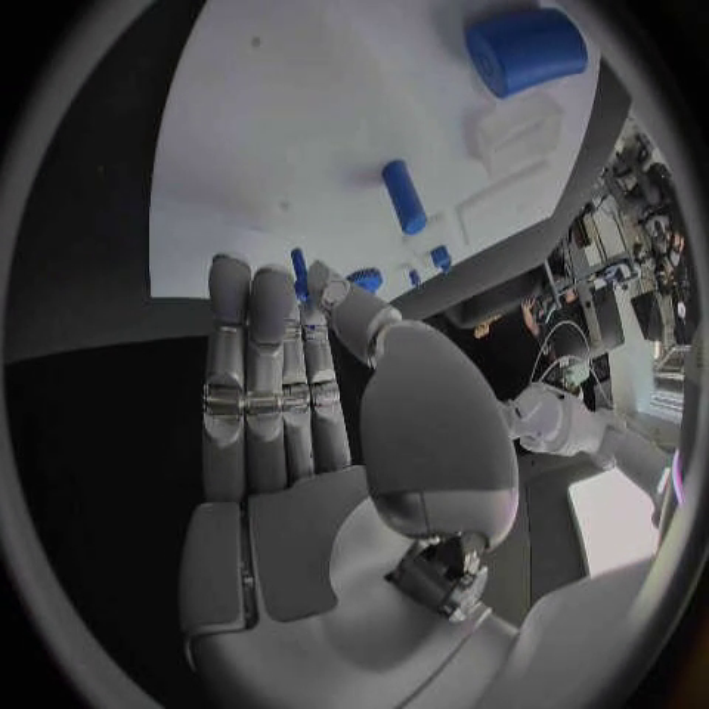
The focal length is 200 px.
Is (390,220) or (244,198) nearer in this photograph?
(244,198)

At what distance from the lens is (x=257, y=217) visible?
0.119 meters

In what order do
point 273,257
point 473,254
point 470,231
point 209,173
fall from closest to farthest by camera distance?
point 209,173 → point 273,257 → point 470,231 → point 473,254

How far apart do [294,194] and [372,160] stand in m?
0.054

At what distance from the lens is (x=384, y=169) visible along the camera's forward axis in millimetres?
108

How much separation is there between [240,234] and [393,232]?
5.75 inches

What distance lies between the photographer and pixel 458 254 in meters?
0.281

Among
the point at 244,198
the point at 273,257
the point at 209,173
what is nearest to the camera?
the point at 209,173

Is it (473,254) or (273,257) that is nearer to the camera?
(273,257)

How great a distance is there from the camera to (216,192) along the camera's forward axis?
0.284 ft

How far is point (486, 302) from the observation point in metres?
1.233

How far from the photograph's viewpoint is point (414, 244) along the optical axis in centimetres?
21.9

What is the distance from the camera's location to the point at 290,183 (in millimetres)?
104

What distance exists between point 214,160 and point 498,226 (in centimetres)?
32.3

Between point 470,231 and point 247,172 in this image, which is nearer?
point 247,172

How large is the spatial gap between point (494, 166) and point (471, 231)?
106 mm

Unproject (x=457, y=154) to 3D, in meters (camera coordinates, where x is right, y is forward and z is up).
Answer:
(0.082, 0.108, 0.121)

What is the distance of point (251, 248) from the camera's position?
0.145m

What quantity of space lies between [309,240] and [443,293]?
1.545ft

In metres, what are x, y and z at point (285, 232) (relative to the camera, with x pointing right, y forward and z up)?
(-0.050, 0.144, 0.078)

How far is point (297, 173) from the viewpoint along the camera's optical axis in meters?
0.100

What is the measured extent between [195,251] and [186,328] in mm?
141

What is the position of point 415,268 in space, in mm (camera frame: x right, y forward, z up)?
(106, 290, 107)
